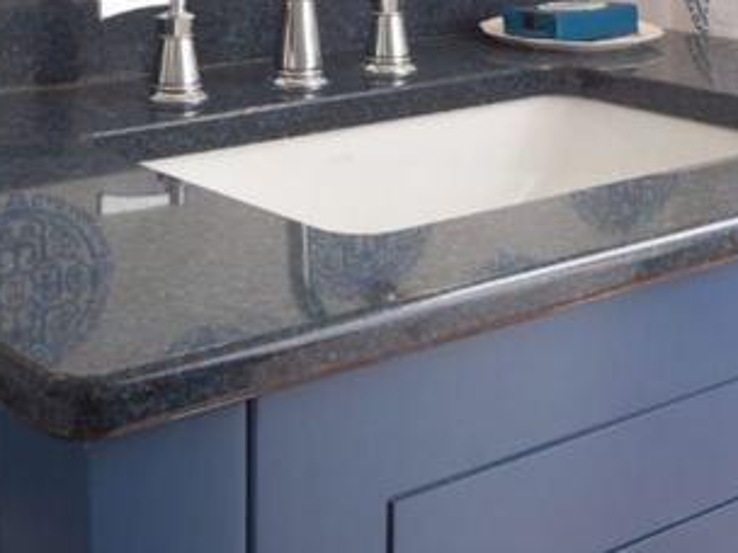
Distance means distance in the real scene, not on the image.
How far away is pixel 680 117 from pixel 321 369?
723 mm

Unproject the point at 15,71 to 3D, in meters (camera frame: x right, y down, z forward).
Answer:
(-0.29, -0.17, 1.40)

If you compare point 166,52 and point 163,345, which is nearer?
point 163,345

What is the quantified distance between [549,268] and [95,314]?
10.0 inches

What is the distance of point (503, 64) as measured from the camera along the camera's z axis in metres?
1.57

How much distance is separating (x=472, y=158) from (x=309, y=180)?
18cm

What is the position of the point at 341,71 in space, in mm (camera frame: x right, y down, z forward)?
(-25, -187, 1541)

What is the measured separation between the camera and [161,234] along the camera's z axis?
1014 mm

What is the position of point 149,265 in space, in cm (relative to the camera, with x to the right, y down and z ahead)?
(-12, -1, 95)

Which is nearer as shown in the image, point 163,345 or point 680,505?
point 163,345

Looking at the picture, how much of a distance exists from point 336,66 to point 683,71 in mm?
316

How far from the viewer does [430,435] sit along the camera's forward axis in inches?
36.4

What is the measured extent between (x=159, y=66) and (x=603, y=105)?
1.36 ft

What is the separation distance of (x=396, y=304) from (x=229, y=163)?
0.49 m

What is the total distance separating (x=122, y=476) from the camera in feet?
2.61

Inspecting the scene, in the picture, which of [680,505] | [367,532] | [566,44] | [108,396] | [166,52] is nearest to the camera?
[108,396]

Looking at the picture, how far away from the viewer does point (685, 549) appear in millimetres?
1085

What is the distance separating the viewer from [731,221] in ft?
3.43

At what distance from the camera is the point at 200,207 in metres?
1.07

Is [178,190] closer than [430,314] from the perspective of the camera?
No

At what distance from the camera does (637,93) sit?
152cm

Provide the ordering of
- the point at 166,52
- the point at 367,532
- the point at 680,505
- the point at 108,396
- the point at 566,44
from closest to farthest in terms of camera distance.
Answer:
the point at 108,396 < the point at 367,532 < the point at 680,505 < the point at 166,52 < the point at 566,44

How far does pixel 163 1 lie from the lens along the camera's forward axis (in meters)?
1.42
